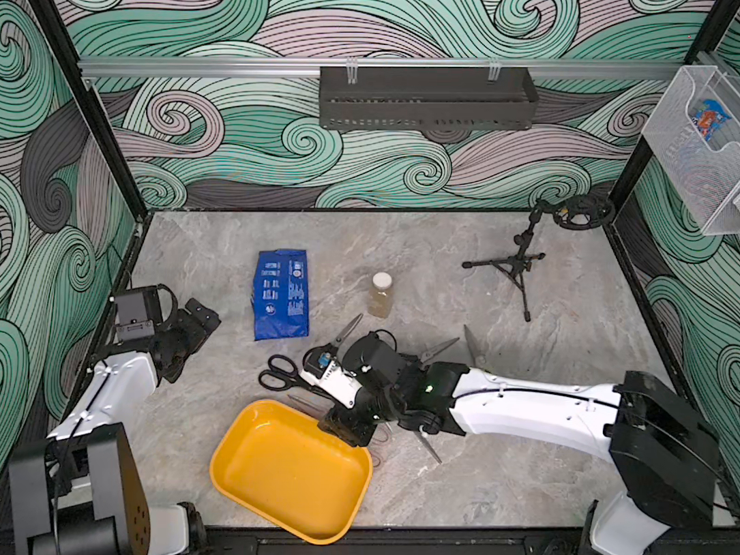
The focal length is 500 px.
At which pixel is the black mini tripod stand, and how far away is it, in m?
(586, 213), 0.843 m
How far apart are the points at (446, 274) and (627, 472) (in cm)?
67.5
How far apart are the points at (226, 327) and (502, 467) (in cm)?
58.8
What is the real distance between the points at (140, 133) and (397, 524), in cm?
94.1
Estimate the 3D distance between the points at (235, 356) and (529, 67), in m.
0.81
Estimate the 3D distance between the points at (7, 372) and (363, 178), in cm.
80.3
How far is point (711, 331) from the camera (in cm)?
93.8
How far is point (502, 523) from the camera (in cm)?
78.9
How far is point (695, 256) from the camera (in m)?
0.98
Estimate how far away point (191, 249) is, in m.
1.16
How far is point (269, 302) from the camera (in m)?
1.02
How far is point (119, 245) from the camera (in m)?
1.20
